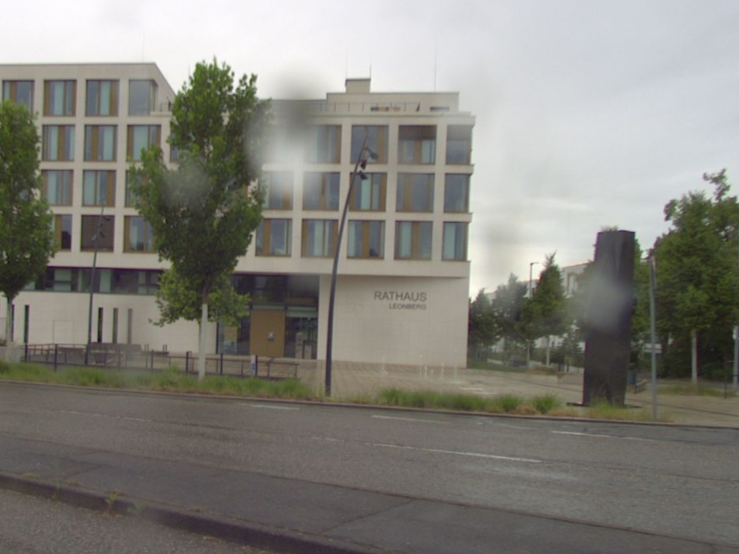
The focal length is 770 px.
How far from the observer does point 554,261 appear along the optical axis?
53851 mm

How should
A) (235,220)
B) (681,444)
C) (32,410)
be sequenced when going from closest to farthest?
(681,444), (32,410), (235,220)

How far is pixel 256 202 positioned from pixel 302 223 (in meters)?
35.7

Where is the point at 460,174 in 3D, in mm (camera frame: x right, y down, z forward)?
(6019, -6780, 56256)

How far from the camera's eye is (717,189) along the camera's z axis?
6378 cm

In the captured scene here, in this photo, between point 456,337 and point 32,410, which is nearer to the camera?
point 32,410

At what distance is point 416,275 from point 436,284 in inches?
66.2

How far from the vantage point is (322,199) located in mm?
55793

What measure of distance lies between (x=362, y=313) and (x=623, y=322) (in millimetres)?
33446

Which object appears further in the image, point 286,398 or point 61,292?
point 61,292

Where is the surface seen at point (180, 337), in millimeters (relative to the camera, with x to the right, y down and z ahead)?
(-13993, 4330, 56202)

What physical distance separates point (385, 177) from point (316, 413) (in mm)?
42497

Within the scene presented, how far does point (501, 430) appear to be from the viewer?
12.5m

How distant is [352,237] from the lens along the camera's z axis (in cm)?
5605

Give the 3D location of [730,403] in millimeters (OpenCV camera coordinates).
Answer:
(11547, 4070, 28063)

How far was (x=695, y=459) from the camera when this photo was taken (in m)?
9.55

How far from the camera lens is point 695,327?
32865 mm

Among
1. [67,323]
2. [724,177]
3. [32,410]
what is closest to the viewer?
[32,410]

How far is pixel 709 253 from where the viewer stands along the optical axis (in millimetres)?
33461

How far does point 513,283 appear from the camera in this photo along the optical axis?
6461 cm

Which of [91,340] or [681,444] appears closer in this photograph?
[681,444]

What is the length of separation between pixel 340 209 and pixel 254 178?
119 feet

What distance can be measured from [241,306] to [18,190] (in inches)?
530
